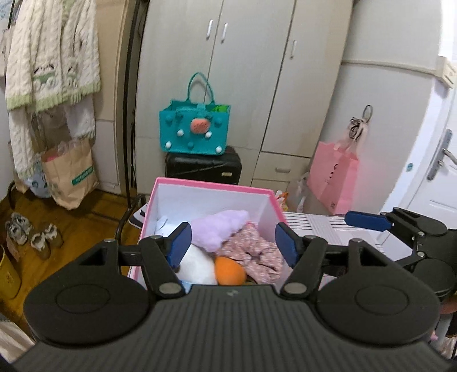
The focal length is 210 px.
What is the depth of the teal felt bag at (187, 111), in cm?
87.7
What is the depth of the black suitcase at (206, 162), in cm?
97.5
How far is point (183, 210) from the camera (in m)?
0.37
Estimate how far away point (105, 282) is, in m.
0.06
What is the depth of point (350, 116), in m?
0.93
